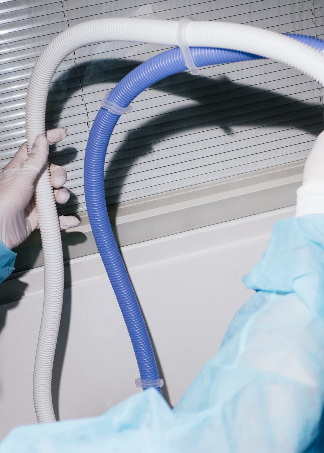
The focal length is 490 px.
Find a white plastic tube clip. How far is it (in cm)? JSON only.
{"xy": [185, 45], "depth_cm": 55.4}
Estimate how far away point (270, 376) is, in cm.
44.7
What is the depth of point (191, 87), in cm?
81.4
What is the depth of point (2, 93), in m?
0.781
